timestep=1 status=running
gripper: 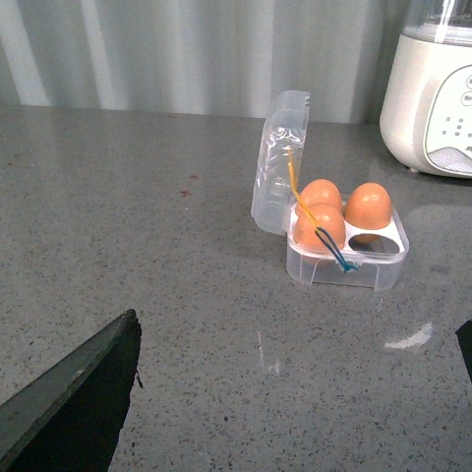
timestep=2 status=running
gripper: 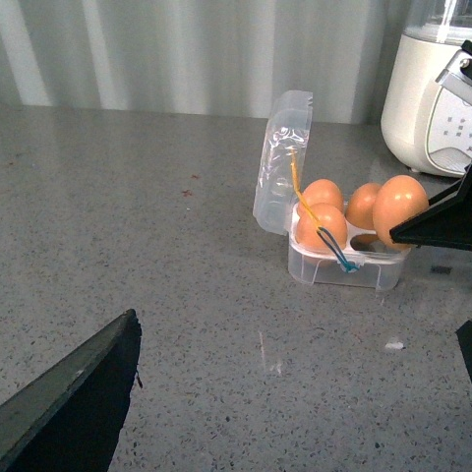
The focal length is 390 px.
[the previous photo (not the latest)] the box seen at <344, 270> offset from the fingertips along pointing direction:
17.9 cm.
